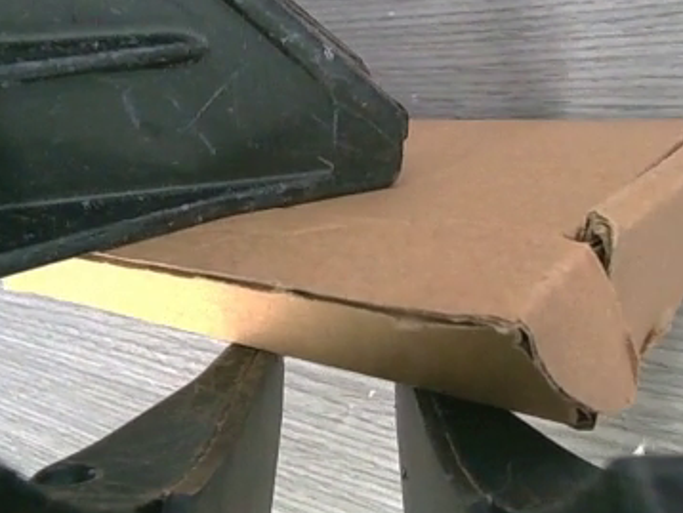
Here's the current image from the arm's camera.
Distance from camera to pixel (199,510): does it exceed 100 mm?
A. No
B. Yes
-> A. No
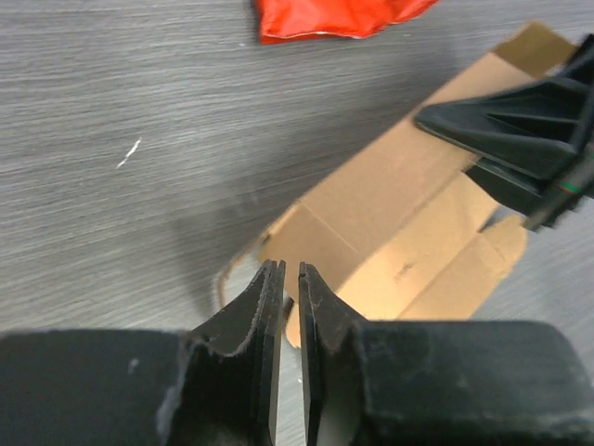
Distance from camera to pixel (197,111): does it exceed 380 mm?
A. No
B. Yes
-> A. No
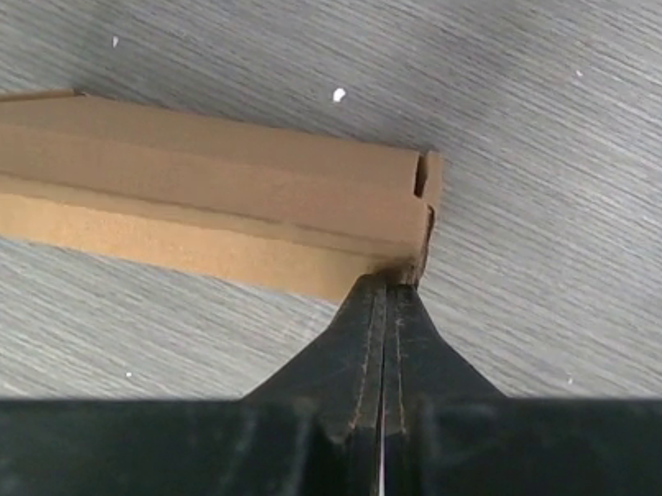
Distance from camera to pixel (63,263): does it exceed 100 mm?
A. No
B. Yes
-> B. Yes
